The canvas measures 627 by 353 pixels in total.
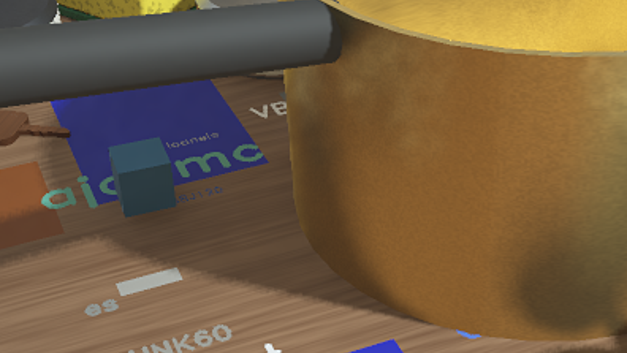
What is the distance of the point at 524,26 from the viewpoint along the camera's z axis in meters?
0.524

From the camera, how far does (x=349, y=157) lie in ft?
1.241

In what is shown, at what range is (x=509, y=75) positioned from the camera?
12.76 inches

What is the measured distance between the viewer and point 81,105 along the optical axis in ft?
1.756
